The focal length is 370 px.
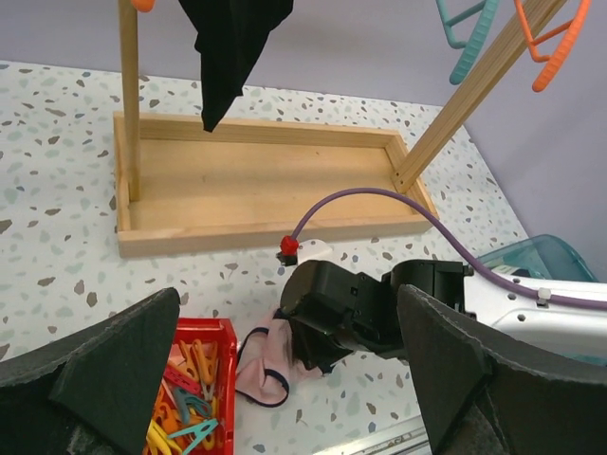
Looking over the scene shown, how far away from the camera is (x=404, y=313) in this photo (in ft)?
0.45

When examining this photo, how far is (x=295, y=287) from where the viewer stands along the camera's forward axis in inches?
13.79

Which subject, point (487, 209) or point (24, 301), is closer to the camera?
point (24, 301)

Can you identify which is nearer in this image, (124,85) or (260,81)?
(124,85)

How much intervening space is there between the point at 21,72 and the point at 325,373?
0.70 m

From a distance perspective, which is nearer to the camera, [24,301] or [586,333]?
[586,333]

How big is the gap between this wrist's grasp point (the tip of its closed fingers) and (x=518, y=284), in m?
0.24

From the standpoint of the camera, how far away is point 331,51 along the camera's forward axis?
0.79 metres

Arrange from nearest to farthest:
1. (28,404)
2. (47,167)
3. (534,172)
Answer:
1. (28,404)
2. (47,167)
3. (534,172)

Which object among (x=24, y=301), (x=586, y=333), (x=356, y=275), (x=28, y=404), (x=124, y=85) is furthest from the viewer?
(x=24, y=301)

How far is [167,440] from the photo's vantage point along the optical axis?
405 millimetres

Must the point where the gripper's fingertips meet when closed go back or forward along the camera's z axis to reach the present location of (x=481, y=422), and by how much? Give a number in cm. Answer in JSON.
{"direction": "back", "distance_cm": 6.8}

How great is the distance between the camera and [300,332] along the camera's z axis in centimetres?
45.6

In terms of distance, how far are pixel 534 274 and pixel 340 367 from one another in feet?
1.76

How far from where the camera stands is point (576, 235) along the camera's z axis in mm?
800

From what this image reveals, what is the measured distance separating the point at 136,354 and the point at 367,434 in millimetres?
505

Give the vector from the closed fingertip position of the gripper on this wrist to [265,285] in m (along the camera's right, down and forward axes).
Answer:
(-0.062, 0.063, 0.434)

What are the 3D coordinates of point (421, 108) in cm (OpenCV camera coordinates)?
(30.6, -33.3, 100.6)

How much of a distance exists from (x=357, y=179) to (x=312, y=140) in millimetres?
122

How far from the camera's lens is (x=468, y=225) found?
32.68 inches

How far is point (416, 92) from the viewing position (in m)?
0.97

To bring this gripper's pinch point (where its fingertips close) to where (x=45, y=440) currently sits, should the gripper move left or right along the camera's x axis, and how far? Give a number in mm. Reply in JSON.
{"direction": "left", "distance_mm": 43}

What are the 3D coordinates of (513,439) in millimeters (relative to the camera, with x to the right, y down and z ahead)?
(38, 39, 69)

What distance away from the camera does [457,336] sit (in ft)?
0.30

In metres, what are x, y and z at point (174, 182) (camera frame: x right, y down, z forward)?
(-0.224, -0.080, 0.611)

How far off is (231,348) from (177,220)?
23.9 cm

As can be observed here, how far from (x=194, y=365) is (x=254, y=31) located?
414 mm
